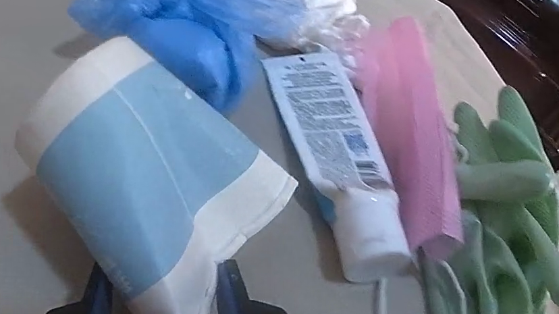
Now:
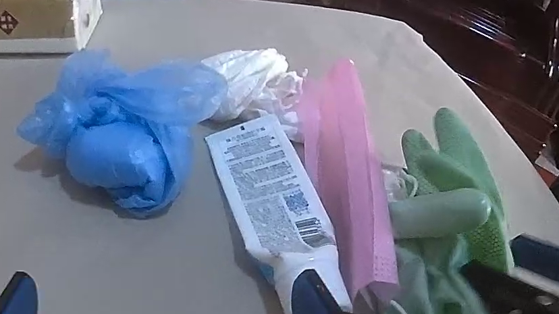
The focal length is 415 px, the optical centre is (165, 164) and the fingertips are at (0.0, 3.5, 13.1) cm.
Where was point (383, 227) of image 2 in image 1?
[450, 182]
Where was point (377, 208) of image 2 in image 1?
[446, 164]
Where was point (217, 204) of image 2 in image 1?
[273, 128]
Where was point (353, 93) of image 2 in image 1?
[420, 51]
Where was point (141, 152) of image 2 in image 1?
[211, 54]
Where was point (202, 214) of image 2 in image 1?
[257, 134]
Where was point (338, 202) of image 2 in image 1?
[397, 152]
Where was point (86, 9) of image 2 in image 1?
out of view
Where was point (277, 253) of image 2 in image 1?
[342, 187]
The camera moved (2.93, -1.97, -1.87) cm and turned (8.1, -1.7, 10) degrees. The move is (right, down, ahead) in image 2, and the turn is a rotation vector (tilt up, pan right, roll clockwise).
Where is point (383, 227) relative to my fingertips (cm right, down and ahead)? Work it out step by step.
Same point in image 1: (450, 182)
Lens distortion: too large to triangulate
Estimated depth ≈ 15.5 cm
Right of the camera ≈ 9.1 cm
Down from the camera ≈ 2.6 cm
Offset = (right, down, depth) - fingertips = (9.1, 2.6, 15.5) - (0.0, 3.5, 13.1) = (9.1, -0.9, 2.4) cm
Between the fingers? no
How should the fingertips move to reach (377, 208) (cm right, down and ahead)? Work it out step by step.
Same point in image 1: (446, 164)
Lens distortion: too large to triangulate
Estimated depth ≈ 16.2 cm
Right of the camera ≈ 9.2 cm
Down from the camera ≈ 1.9 cm
Offset = (right, down, depth) - fingertips = (9.2, 1.9, 16.2) - (0.0, 3.5, 13.1) = (9.2, -1.6, 3.1) cm
Between the fingers? no
